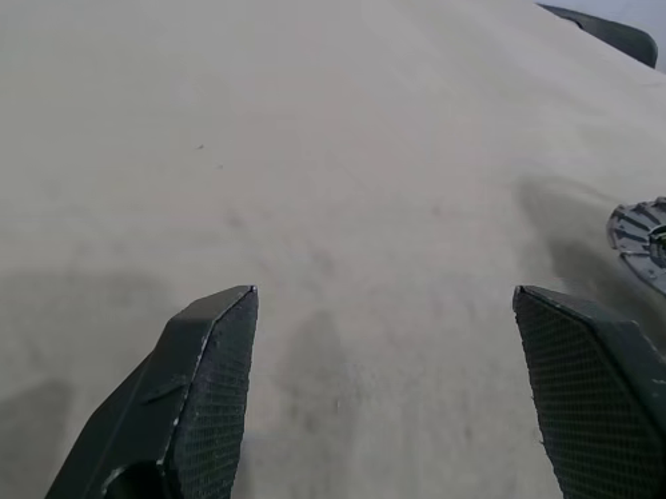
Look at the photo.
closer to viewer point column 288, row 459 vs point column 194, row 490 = point column 194, row 490
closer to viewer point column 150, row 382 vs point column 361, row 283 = point column 150, row 382
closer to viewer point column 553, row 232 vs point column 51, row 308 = point column 51, row 308
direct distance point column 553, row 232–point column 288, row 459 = 166 mm
